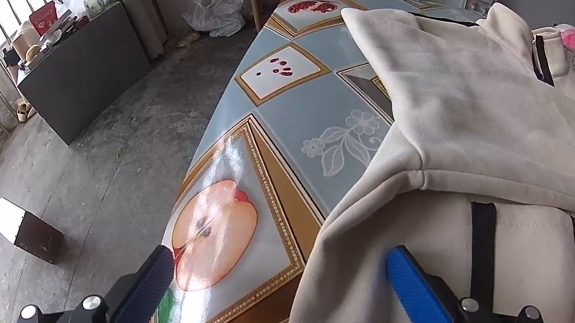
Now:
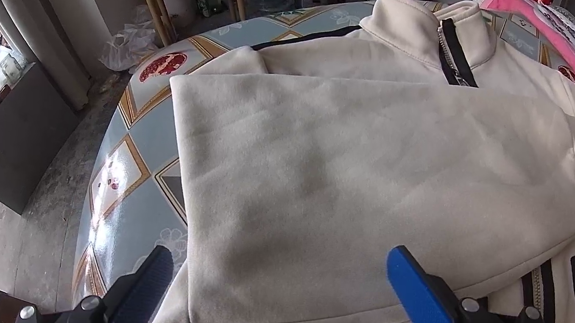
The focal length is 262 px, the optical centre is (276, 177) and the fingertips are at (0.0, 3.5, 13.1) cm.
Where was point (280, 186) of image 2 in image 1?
[456, 97]
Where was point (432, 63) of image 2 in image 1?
[528, 65]
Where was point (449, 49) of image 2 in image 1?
[538, 59]
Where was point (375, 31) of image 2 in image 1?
[490, 30]
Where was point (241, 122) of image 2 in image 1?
[414, 54]
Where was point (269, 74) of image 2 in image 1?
[426, 33]
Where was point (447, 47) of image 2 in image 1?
[537, 57]
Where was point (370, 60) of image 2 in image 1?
[487, 49]
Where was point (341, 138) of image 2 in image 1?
[482, 88]
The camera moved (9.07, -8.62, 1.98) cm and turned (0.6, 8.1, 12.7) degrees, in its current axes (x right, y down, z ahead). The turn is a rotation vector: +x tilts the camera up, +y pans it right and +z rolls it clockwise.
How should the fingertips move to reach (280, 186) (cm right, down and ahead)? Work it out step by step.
Match in image 1: (456, 97)
Lens distortion: too large to triangulate
Depth ≈ 14.5 cm
Right of the camera = (x - centre x) · depth / focal length = (280 - 276) · 14.5 / 262 = 0.2 cm
Down from the camera = (y - centre y) · depth / focal length = (186 - 177) · 14.5 / 262 = 0.5 cm
Offset = (right, down, depth) - fingertips = (0.2, 0.5, 14.5) - (0.0, 3.5, 13.1) = (0.2, -3.0, 1.4) cm
Between the fingers? no
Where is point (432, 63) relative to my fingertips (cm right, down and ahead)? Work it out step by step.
Match in image 1: (528, 65)
Lens distortion: too large to triangulate
Depth ≈ 20.1 cm
Right of the camera ≈ 15.0 cm
Down from the camera ≈ -10.9 cm
Offset = (right, down, depth) - fingertips = (15.0, -10.9, 20.1) - (0.0, 3.5, 13.1) = (15.0, -14.4, 7.0) cm
Between the fingers? no
